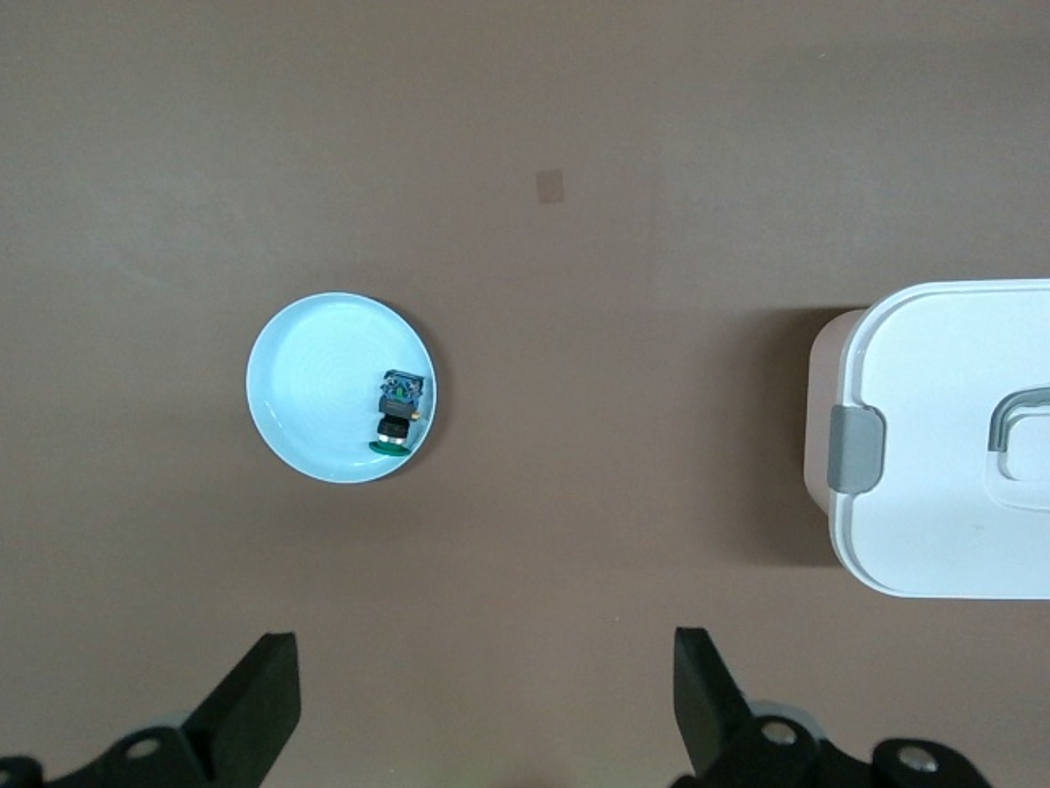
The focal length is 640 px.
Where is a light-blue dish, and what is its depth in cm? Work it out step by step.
Location: (310, 378)
Opposite edges: (246, 388), (437, 388)
Span in pixels = 437 − 246 = 191 px
Physical span ≈ 18.4 cm
Depth = focal length × physical span ÷ span in pixels = 640 × 18.4 ÷ 191 = 61.7 cm
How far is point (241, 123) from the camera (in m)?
0.584
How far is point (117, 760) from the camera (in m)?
0.100
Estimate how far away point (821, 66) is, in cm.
55.5
